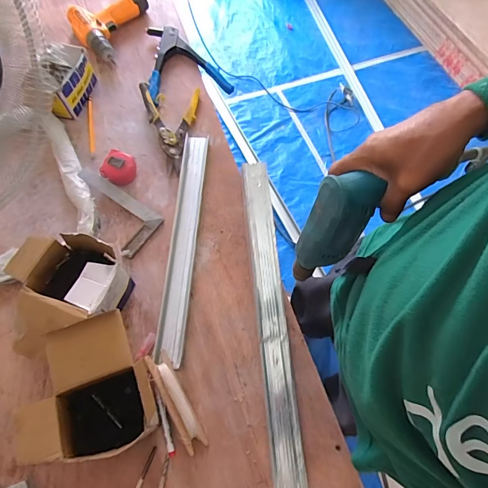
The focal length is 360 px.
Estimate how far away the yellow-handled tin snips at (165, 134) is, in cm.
79.1
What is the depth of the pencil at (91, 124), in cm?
81.6
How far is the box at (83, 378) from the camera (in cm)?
54.9
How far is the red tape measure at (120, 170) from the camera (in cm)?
75.3
